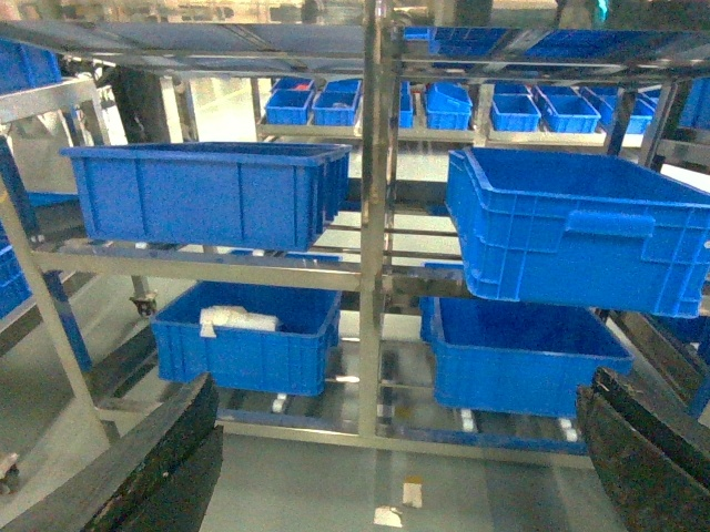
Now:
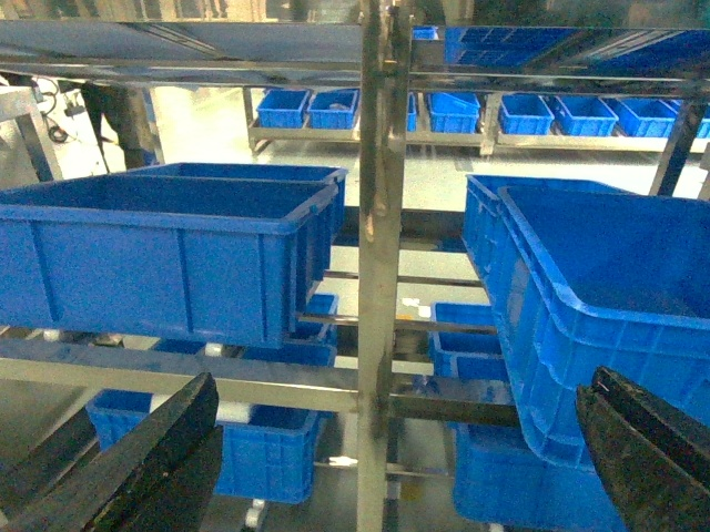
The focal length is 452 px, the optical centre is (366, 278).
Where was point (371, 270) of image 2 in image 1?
[369, 181]
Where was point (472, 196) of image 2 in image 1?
[451, 165]
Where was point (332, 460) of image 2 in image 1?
[338, 378]
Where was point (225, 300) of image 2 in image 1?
[268, 216]
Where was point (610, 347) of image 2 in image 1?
[509, 212]
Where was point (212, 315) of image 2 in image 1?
[258, 225]
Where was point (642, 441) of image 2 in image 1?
on the gripper
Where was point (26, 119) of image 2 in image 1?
[89, 104]
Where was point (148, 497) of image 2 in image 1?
on the gripper
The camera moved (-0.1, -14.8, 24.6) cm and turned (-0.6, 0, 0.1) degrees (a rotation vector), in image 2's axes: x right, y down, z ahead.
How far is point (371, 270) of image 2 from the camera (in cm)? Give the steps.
Match in image 1: (369, 181)
Lens distortion: small
With the camera's turn undone = (369, 181) rotated by (0.6, 0, -0.1) degrees = (369, 176)
Disparity in y = 176 - 270 = -94 px
Pixels from centre = 176 - 278 = -102 px
Depth = (focal length * move down - pixels from centre * move ahead) / disparity = (452 * (-14.8) - (-102) * 24.6) / (-94) = (-6689.6 - (-2509.2)) / (-94) = -4180.4 / (-94) = 44.5 cm
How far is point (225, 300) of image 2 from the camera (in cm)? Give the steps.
Match in image 1: (268, 216)
Lens distortion: small
With the camera's turn undone = (268, 216) rotated by (0.6, 0, -0.1) degrees = (268, 211)
Disparity in y = 211 - 300 = -89 px
Pixels from centre = 211 - 278 = -67 px
Depth = (focal length * move down - pixels from centre * move ahead) / disparity = (452 * (-14.8) - (-67) * 24.6) / (-89) = (-6689.6 - (-1648.2)) / (-89) = -5041.4 / (-89) = 56.6 cm
